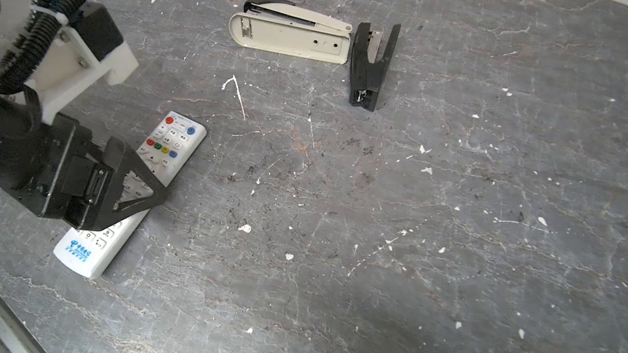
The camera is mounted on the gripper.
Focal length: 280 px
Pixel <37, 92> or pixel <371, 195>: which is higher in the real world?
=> pixel <37, 92>
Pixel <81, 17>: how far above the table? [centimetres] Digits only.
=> 14.2
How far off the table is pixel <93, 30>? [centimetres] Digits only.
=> 13.3
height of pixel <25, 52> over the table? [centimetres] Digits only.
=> 15.2
